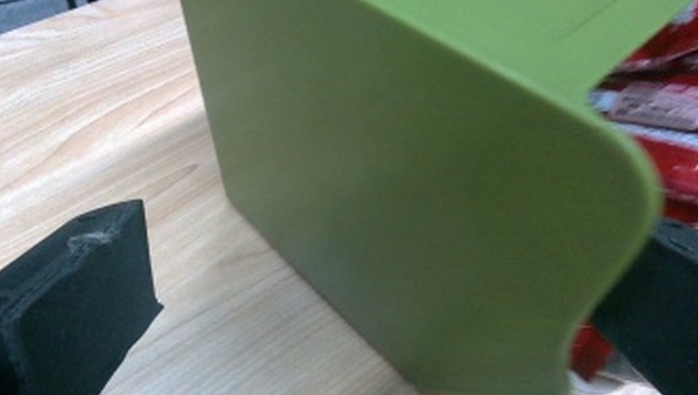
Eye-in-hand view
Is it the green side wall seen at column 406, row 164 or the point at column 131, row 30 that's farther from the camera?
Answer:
Given the green side wall seen at column 406, row 164 and the point at column 131, row 30, the farther one from the lens is the point at column 131, row 30.
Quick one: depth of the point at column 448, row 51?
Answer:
The distance between the lens and the point at column 448, row 51 is 7.7cm.
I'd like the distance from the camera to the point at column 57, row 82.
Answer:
The distance from the camera to the point at column 57, row 82 is 26.7cm.
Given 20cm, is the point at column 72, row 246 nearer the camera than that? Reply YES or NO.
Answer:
YES
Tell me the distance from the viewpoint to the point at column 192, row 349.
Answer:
The point at column 192, row 349 is at a depth of 17.1cm.
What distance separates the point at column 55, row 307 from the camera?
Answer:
Along the camera's viewing axis, the point at column 55, row 307 is 6.1cm out.
